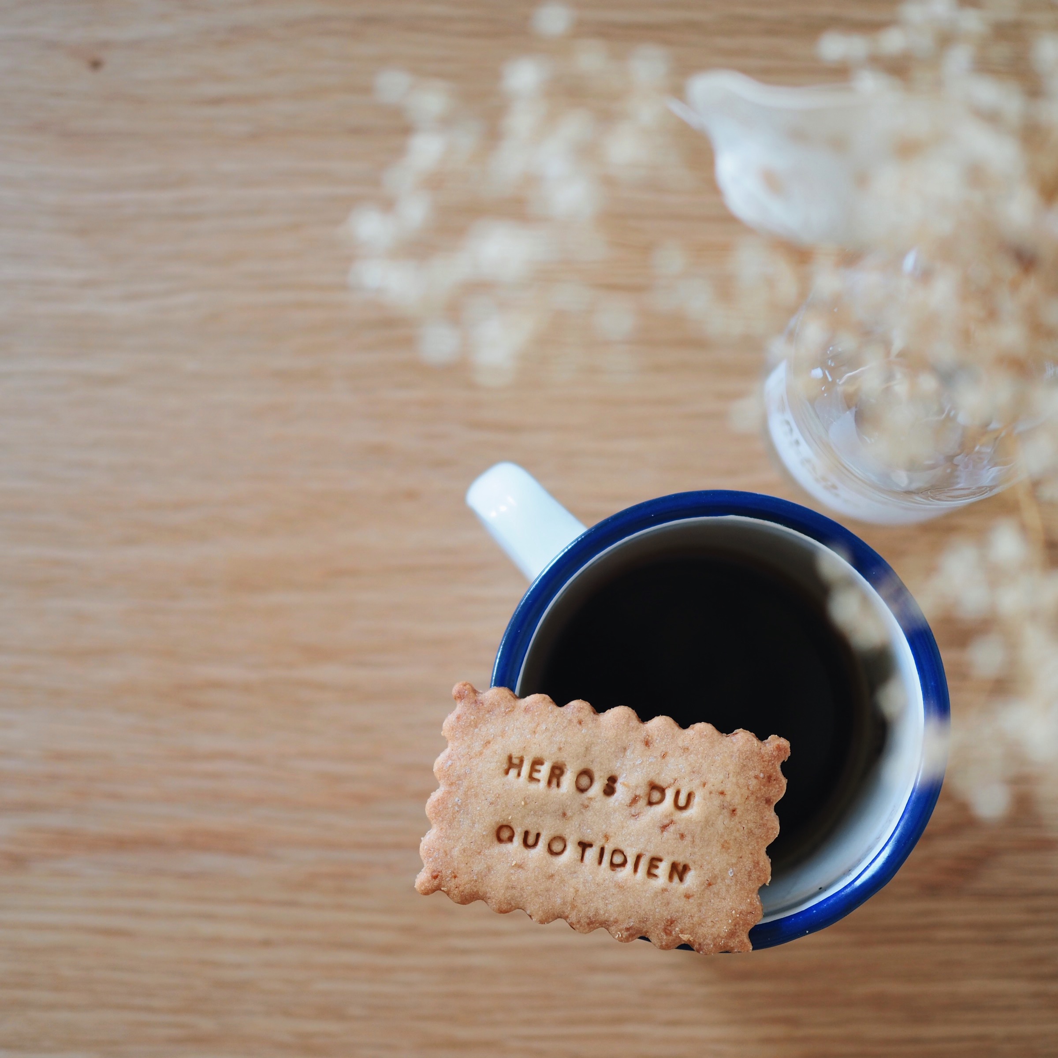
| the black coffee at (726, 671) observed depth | 257 mm |
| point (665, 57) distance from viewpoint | 282 mm |
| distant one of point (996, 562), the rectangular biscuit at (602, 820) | point (996, 562) |
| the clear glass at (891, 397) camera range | 288 mm |
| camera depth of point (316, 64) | 285 mm |
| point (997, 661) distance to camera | 272 mm |
